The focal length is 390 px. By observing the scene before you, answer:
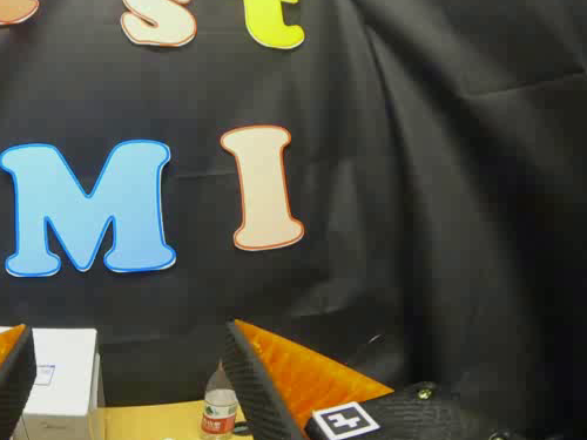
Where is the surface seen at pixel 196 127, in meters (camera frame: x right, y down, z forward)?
(-0.190, -0.213, 0.720)

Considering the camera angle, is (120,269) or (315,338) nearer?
(120,269)

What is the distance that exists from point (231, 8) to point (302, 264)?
0.693 metres

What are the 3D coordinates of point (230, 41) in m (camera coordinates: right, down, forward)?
(-0.113, -0.455, 0.763)

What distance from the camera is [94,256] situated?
622mm

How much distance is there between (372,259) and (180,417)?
56.6 centimetres

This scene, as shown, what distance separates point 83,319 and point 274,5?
939 mm

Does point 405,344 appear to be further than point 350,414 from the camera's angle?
Yes

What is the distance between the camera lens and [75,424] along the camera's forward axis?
1.040 ft

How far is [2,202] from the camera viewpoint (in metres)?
0.528

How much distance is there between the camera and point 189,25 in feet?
2.335

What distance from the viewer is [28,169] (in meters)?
0.551

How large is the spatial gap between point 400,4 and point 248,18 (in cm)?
41.8

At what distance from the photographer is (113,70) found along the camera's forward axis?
0.627m

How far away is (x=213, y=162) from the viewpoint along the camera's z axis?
0.738 metres

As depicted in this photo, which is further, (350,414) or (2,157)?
(2,157)

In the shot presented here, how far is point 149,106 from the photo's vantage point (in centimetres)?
66.9

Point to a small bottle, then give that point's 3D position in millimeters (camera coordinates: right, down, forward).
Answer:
(216,414), at (-88, 375, 558)
